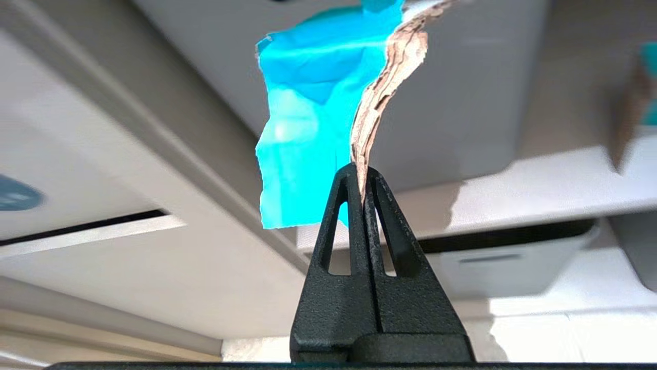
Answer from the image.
(1) Is the surface at [517, 61] out past 10 cm from the camera?
Solution: Yes.
(2) I'm trying to figure out if the surface at [281, 22] or the surface at [178, 353] is closer to the camera. Which?
Solution: The surface at [281, 22].
(3) For this image, determine the depth of the surface at [539, 147]. I need it in centimeters. Round it.
Solution: Approx. 38 cm.
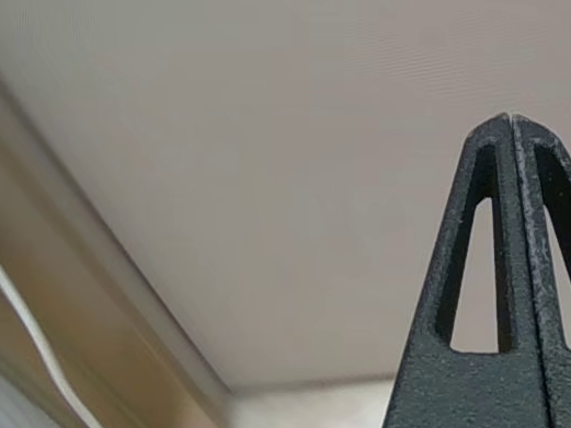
(4) Is the surface at [98, 37] out past 33 cm from the camera?
Solution: Yes.
(5) I'm trying to figure out if the surface at [490, 69] or the surface at [248, 185] is closer to the camera. Which?
Solution: The surface at [490, 69].
(6) For this image, determine the depth of the surface at [38, 371]. I need it in centimeters. Round it.
Solution: Approx. 70 cm.
